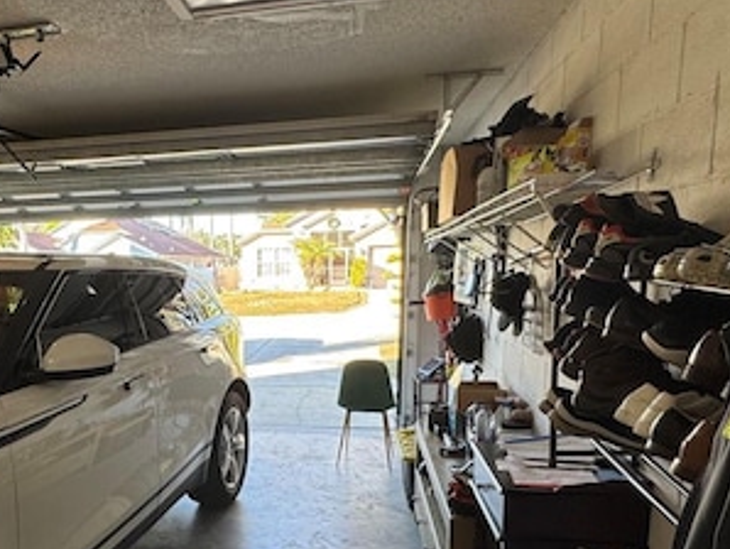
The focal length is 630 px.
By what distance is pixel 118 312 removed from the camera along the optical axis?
8.89 feet

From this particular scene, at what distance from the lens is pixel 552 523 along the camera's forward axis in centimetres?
190

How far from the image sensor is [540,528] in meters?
1.89

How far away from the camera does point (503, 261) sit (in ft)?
11.7

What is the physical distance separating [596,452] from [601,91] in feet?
4.05

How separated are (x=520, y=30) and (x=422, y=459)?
219cm

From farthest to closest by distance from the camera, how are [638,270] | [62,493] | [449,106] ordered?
[449,106]
[62,493]
[638,270]

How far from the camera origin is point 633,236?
163cm

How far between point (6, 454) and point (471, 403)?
2.26 m

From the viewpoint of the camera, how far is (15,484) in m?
1.62

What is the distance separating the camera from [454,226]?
351 cm

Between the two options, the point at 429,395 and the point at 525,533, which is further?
the point at 429,395

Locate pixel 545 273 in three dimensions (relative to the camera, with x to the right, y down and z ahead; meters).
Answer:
(0.70, 0.03, 2.98)

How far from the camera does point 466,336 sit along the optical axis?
4.09 metres

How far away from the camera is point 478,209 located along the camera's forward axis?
2911 millimetres

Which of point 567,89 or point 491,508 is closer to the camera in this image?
point 491,508

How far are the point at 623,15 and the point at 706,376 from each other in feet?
5.08

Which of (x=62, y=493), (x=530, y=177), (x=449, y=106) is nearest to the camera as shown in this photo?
(x=62, y=493)

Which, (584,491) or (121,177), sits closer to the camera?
(584,491)

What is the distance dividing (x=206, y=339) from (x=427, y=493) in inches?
58.8

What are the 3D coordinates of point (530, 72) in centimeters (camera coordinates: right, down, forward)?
(73, -95, 361)

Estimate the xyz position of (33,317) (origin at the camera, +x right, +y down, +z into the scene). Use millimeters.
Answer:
(-1170, 144, 2004)

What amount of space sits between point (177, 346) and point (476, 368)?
1876 millimetres
